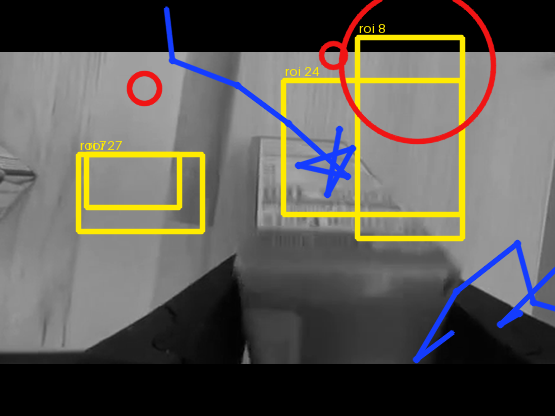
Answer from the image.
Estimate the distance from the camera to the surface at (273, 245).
7.3 centimetres
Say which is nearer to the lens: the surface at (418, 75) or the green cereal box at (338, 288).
The green cereal box at (338, 288)
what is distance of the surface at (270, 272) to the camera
6.9 centimetres
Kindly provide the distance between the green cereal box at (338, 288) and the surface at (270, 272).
1.2 centimetres
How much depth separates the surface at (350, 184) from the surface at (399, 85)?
11.4 centimetres
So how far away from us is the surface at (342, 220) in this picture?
8.4 centimetres
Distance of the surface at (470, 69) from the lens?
22.9 centimetres
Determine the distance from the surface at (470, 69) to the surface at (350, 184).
16.9 centimetres
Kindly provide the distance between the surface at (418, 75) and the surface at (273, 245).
18.7 centimetres
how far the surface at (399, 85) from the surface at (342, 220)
16.2 centimetres
